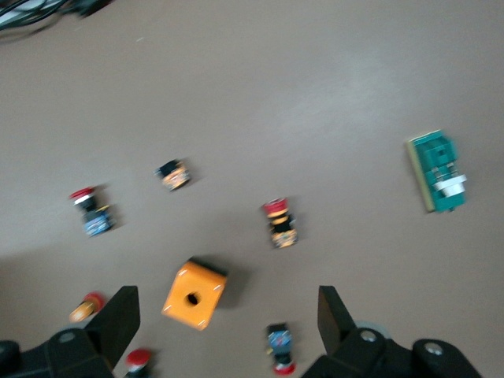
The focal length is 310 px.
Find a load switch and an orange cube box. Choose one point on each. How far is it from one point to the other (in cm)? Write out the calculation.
Load switch: at (439, 169), depth: about 45.5 cm
Orange cube box: at (193, 294), depth: about 47.9 cm
Difference in the image plane: about 42.3 cm
Depth difference = 47.9 - 45.5 = 2.4 cm
Straight-line distance = sqrt(difference in the image plane^2 + depth difference^2) = sqrt(42.3^2 + 2.4^2) = 42.4 cm
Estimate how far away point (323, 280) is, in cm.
51.8
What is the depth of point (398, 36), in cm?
47.0
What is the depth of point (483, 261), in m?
0.499
